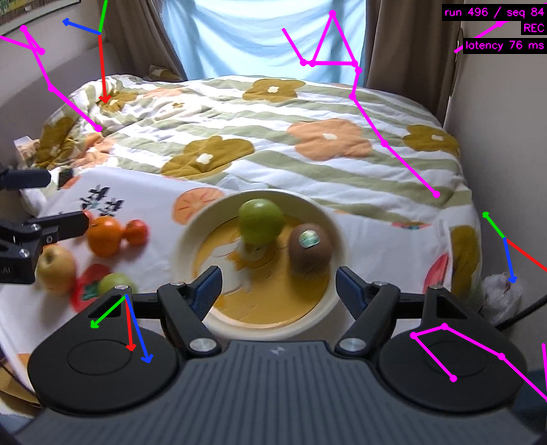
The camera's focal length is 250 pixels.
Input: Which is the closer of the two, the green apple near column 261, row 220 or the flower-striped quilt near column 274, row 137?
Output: green apple
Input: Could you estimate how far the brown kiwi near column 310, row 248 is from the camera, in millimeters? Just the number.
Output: 268
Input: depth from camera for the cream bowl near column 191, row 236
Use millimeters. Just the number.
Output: 307
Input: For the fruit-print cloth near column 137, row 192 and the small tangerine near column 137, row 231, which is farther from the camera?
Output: fruit-print cloth
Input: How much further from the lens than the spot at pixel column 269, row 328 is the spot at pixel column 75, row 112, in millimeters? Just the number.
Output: 602
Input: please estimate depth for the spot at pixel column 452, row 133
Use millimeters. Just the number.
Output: 1029
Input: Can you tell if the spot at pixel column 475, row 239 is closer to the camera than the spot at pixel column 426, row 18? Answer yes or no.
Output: Yes
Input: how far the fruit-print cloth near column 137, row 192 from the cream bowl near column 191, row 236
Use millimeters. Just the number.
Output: 188
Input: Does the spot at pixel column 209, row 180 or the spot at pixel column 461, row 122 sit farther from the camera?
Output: spot at pixel column 461, row 122
